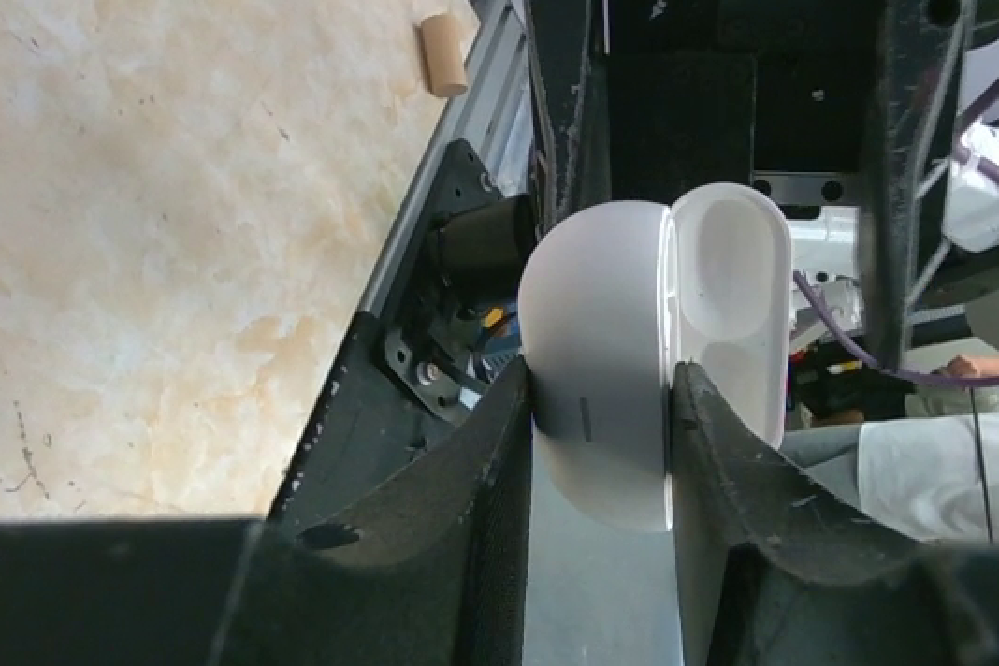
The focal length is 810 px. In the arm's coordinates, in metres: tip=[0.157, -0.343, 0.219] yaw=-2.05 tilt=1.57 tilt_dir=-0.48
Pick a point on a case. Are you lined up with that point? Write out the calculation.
Case: pixel (605, 333)
Spot straight below the gripper: (606, 381)
Gap right in the picture ≈ -0.022 m
Gap up in the picture ≈ -0.007 m (as if seen from straight overhead; perspective puts the point's pixel above the landing spot)
Picture right, in the arm's axes = (cos(yaw), sin(yaw)) = (cos(-2.05), sin(-2.05)) = (-0.461, -0.887)
Picture up, in the arm's axes = (-sin(yaw), cos(yaw)) = (0.887, -0.461)
Move = gap right × picture right + gap up × picture up = -0.022 × (-0.461, -0.887) + (-0.007) × (0.887, -0.461) = (0.004, 0.023) m
Target = tip + move = (0.157, -0.343) + (0.004, 0.023) = (0.161, -0.320) m
Distance to move = √(0.004² + 0.023²) = 0.023 m
Lined up (within 0.02 m)? 0.023 ≥ 0.02, so no
